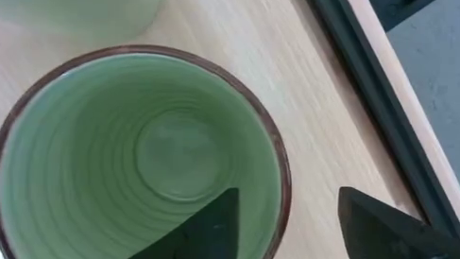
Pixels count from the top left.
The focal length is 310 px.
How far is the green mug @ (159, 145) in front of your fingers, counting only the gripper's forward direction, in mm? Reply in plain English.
About 80 millimeters, forward only.

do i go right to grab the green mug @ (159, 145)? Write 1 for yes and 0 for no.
0

